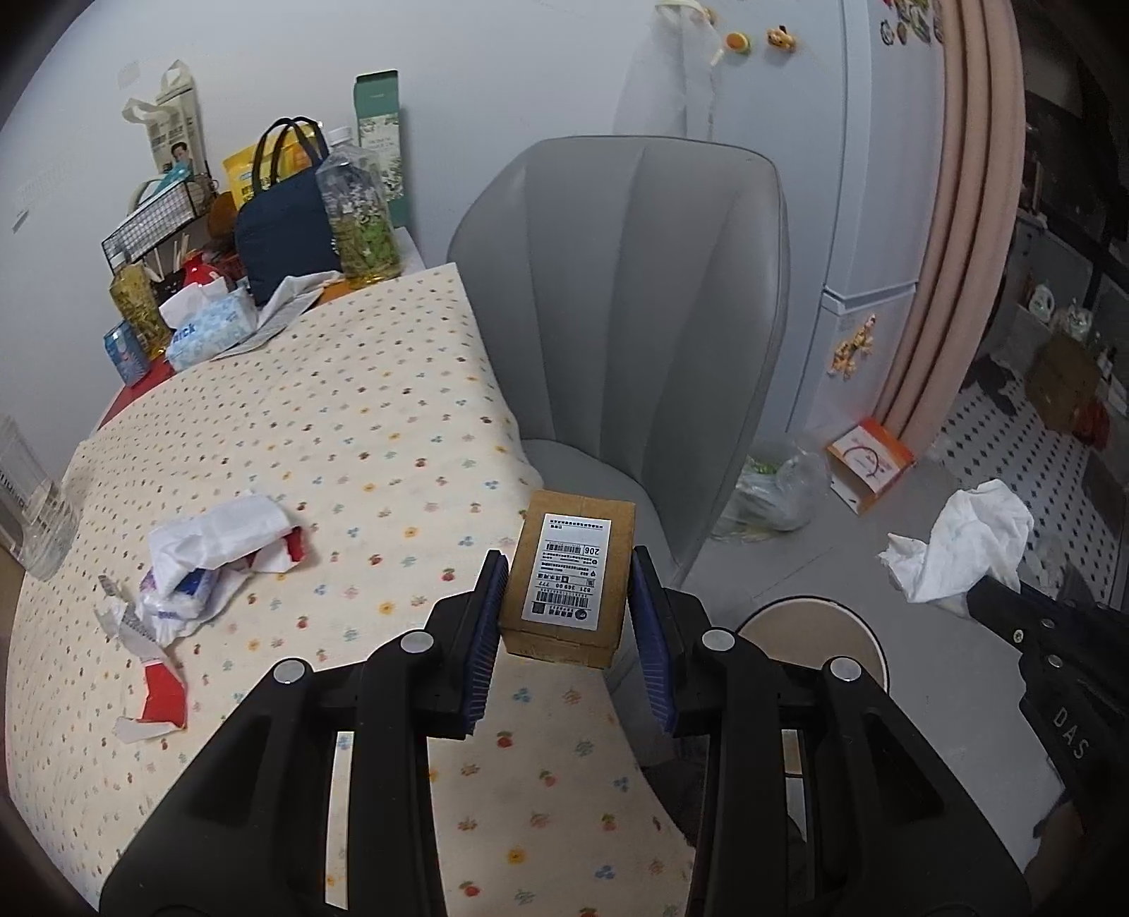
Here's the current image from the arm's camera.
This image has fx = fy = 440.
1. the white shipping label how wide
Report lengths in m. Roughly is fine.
roughly 0.02 metres
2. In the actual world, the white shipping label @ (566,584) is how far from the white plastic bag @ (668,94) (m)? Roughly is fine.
roughly 1.16 metres
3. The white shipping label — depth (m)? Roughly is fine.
roughly 0.11 metres
